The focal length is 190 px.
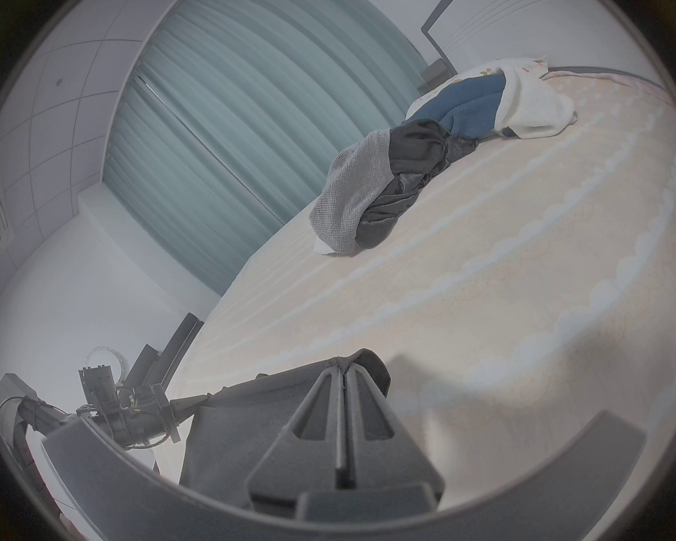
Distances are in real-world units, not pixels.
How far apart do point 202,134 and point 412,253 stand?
194.7 centimetres

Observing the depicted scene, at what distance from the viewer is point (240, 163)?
1.34 metres

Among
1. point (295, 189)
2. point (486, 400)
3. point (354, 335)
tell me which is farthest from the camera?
point (295, 189)

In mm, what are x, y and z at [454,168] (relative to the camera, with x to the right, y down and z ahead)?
(184, -161, 245)

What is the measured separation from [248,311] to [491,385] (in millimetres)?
508

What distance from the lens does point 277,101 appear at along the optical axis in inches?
41.09

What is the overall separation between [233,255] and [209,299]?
88.8cm

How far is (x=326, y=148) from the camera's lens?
4.131 ft

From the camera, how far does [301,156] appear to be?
4.284 feet

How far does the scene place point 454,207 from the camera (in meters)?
0.19

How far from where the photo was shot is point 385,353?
134mm

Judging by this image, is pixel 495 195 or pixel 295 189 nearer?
pixel 495 195

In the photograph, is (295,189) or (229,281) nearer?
(295,189)

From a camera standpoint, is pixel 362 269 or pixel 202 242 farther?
pixel 202 242

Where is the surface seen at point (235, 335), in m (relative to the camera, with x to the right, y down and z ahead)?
(-0.252, 0.159, 0.415)

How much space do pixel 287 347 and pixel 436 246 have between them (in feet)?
0.70

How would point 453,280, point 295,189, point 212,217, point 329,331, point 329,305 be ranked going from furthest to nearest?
point 212,217 > point 295,189 > point 329,305 > point 329,331 > point 453,280

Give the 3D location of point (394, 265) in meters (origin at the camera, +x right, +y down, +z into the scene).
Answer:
(0.061, -0.006, 0.199)

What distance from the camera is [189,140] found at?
118.3 cm

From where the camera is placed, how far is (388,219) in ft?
0.83

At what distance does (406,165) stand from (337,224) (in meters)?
0.15

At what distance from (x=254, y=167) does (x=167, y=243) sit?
1667 mm

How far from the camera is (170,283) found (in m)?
1.91
